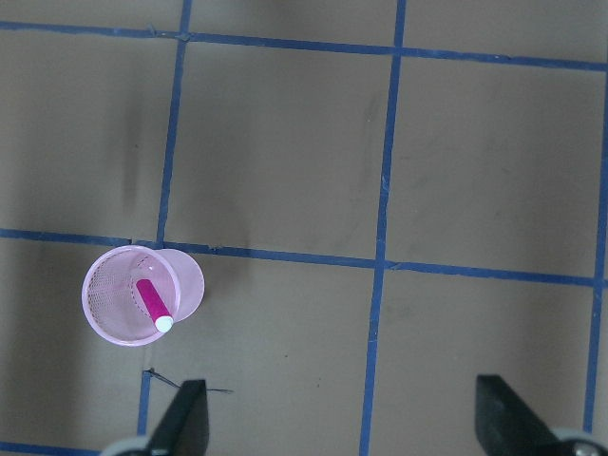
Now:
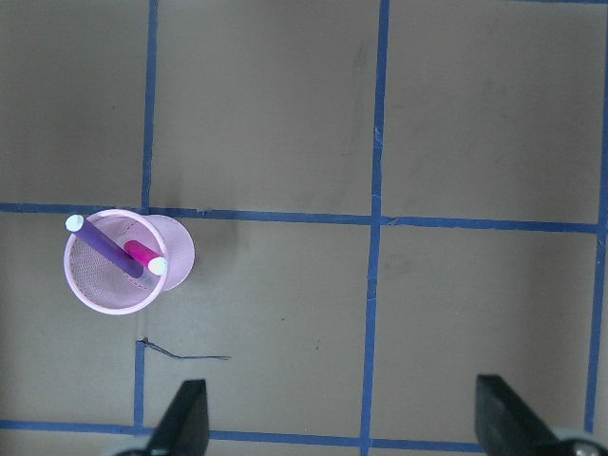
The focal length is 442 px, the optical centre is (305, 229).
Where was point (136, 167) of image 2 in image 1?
[153, 203]
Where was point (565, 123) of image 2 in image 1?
[564, 180]
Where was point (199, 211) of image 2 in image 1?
[210, 247]
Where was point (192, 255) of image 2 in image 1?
[201, 289]
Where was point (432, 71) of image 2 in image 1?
[438, 126]
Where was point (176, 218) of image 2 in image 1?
[188, 253]
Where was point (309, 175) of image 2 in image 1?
[317, 218]
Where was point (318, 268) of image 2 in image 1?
[322, 308]
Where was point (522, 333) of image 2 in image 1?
[519, 382]
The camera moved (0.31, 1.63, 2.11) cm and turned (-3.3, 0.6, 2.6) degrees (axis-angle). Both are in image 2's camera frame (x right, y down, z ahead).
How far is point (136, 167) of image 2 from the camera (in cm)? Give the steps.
In image 1: (153, 203)
Lens distortion: small
Corrected for the turn = (153, 203) rotated by (3.3, -0.6, -2.6) degrees = (145, 184)
Parallax in y = 184 - 167 = 17 px
Pixels from centre = 184 - 229 = -45 px
Depth = (focal length * move down - pixels from centre * move ahead) / parallax = (442 * 1.63 - (-45) * 2.11) / 17 = (720.46 - (-94.95)) / 17 = 815.41 / 17 = 48.0 cm
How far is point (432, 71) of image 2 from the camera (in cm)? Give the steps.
In image 1: (438, 126)
Lens distortion: small
Corrected for the turn = (438, 126) rotated by (3.3, -0.6, -2.6) degrees = (430, 93)
Parallax in y = 93 - 71 = 22 px
Pixels from centre = 93 - 229 = -136 px
Depth = (focal length * move down - pixels from centre * move ahead) / parallax = (442 * 1.63 - (-136) * 2.11) / 22 = (720.46 - (-286.96)) / 22 = 1007.42 / 22 = 45.8 cm
